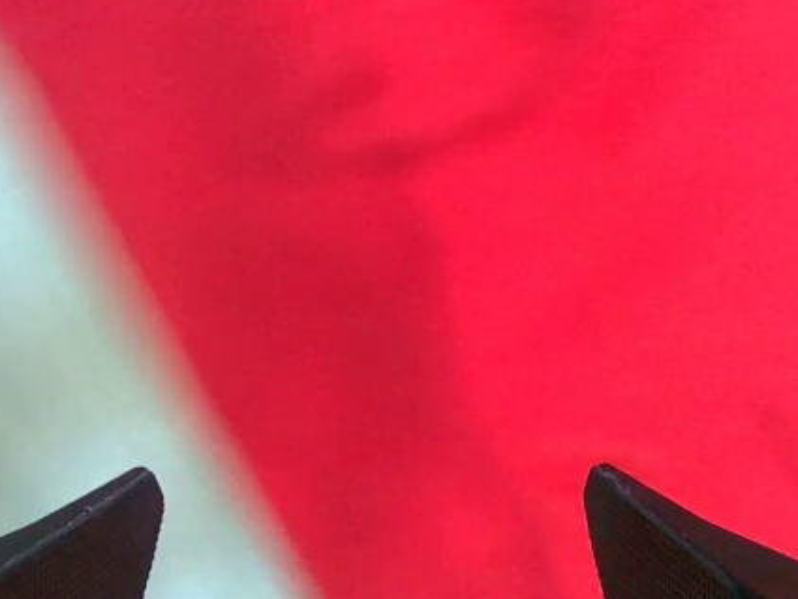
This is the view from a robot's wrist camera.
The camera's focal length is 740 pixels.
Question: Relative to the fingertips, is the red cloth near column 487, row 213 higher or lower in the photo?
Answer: higher

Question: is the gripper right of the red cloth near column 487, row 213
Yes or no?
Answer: no

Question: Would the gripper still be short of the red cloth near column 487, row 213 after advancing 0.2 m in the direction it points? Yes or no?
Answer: no

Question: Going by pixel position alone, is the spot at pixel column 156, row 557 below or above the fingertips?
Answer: below

